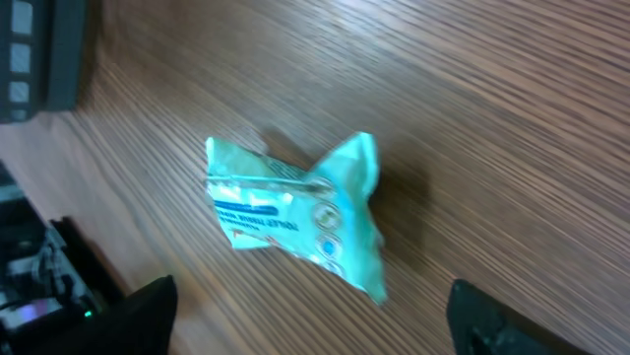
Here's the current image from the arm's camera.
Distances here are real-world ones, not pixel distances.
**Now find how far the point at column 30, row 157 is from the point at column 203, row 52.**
I get 39.6 cm.

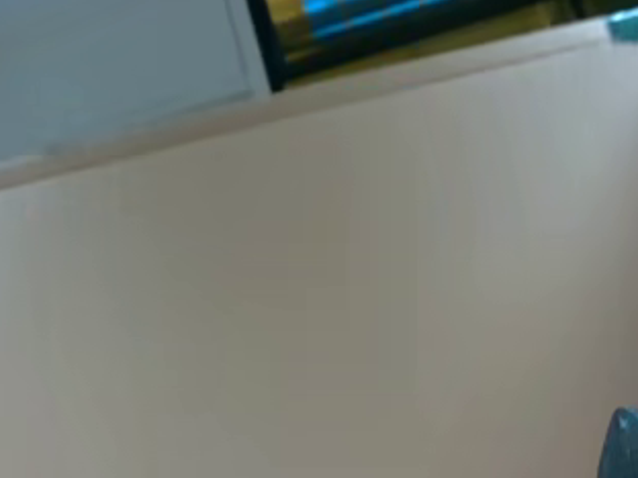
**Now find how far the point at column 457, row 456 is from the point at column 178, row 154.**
I get 45.0 cm.

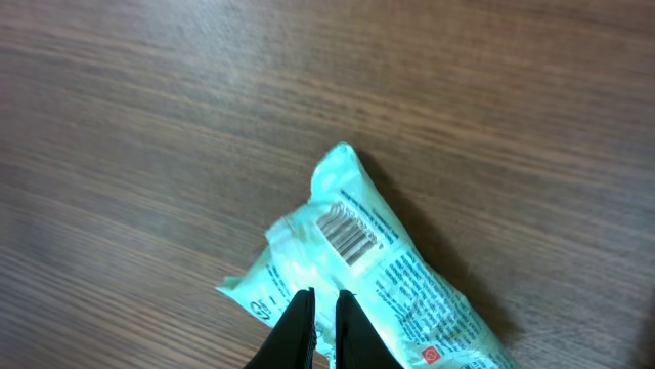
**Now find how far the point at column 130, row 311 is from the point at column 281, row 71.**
I get 16.6 cm.

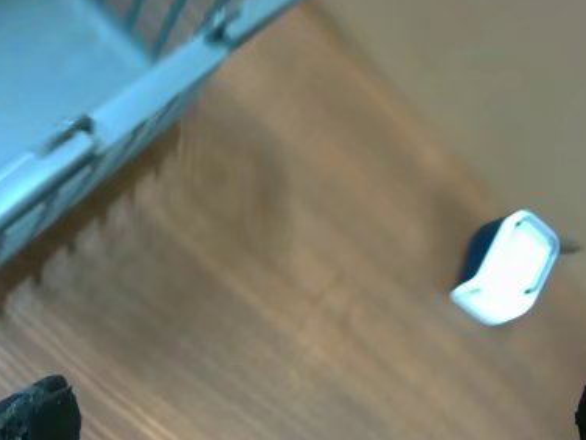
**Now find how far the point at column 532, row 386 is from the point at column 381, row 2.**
I get 54.1 cm.

